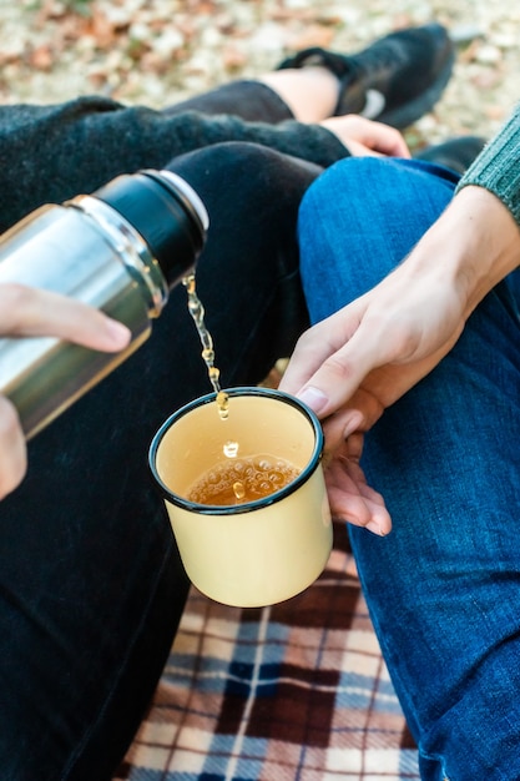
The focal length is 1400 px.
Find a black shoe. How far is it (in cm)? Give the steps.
Pixel: (389, 74)
Edges: (278, 69), (452, 67)
Size in pixels = √((452 − 278)² + (69 − 67)²) = 174 px
Real size ≈ 20.3 cm
Depth = focal length × real size ÷ size in pixels = 1400 × 20.3 ÷ 174 = 163.3 cm
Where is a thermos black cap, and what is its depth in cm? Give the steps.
Pixel: (161, 217)
Edges: (126, 175), (195, 261)
Size in pixels = √((195 − 126)² + (261 − 175)²) = 110 px
Real size ≈ 5.4 cm
Depth = focal length × real size ÷ size in pixels = 1400 × 5.4 ÷ 110 = 68.7 cm
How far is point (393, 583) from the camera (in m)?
0.868
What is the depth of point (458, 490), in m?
0.865
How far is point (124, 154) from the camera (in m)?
1.139
